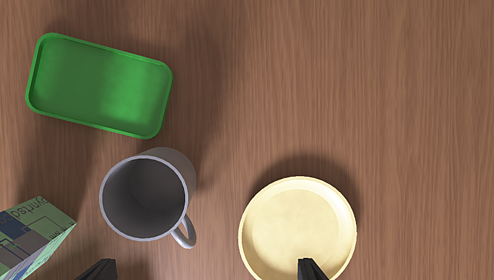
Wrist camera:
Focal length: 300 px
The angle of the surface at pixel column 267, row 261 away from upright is 89 degrees.
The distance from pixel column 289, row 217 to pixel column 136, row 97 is 25.7cm.
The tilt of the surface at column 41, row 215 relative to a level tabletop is 90 degrees.
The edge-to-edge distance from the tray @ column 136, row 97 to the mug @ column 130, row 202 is 1.3cm.
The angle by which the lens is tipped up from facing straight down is 6 degrees.
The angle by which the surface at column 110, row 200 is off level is 90 degrees.
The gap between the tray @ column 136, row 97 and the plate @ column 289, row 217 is 14.8cm.
